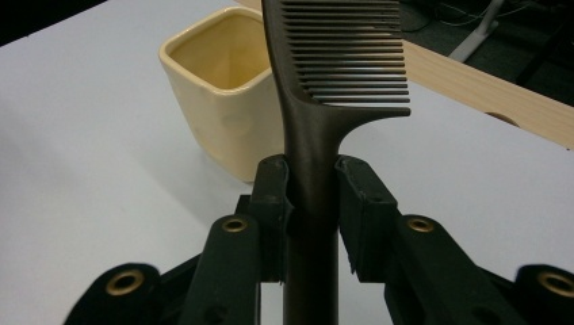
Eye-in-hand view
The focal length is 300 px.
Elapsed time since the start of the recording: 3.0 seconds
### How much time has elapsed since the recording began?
3.0 seconds

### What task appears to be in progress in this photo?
The gripper is holding a comb above a table.

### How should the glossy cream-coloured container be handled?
Gently, without knocking it over.

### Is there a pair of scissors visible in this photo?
No, there are no scissors visible in the photo.

### Can you tell if the point at (295,110) is more than 6 in away from the camera? (yes/no)
no

### Guess how far the point at (404,165) is from the lens. [inches] Just the number.
10.5

### Between the point at (548,76) and the comb at (318,102), how far is it? [inches] Just the number.
64.9

